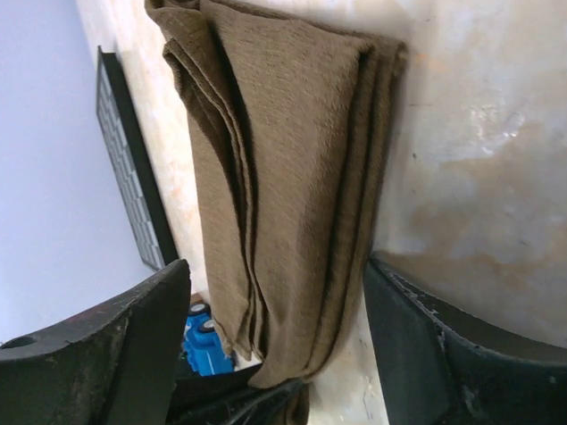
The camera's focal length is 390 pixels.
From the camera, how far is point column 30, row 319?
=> 0.797 metres
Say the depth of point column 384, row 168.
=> 0.130 metres
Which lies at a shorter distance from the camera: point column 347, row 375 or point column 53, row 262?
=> Point column 347, row 375
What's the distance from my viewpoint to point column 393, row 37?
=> 0.111 metres
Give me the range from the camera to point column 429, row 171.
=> 0.113 metres
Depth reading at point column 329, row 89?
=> 0.121 metres
